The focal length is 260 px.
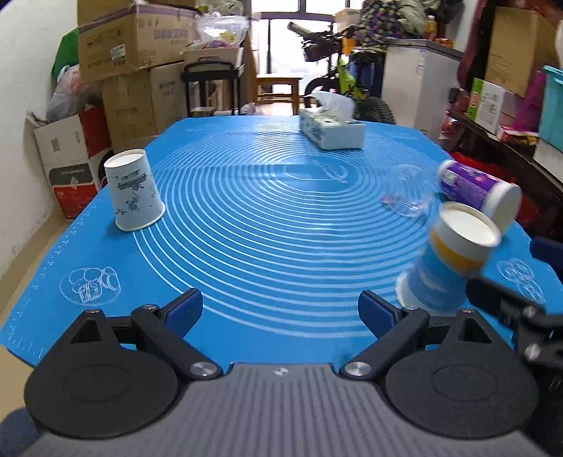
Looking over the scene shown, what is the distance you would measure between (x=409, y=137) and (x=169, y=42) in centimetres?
81.8

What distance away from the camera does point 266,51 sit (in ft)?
8.105

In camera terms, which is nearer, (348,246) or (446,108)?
(348,246)

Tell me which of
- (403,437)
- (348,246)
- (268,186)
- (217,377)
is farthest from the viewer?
(268,186)

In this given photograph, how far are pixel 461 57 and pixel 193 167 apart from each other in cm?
151.9

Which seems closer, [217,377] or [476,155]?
[217,377]

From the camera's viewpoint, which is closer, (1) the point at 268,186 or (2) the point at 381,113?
(1) the point at 268,186

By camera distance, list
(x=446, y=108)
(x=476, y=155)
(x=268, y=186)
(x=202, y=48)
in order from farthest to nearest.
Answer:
(x=446, y=108)
(x=476, y=155)
(x=202, y=48)
(x=268, y=186)

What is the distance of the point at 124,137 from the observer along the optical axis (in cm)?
78.3

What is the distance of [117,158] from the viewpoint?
239mm

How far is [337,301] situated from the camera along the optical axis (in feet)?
0.652

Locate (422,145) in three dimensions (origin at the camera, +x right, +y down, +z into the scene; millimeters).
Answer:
(321, -190, 516)

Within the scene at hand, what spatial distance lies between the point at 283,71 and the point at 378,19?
1.455m

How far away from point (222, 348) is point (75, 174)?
105.1 centimetres

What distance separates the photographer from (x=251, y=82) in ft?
5.737

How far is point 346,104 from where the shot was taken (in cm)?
40.7

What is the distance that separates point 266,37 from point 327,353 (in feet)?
10.276

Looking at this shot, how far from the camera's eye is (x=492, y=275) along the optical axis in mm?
213

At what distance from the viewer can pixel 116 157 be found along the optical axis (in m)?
0.241

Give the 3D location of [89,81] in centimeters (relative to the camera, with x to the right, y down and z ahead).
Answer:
(-62.5, -48.1, 57.8)

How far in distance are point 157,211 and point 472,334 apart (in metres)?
0.296

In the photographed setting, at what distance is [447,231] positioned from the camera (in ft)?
0.479

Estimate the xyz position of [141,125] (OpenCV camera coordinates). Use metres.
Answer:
(-0.474, -0.352, 0.751)
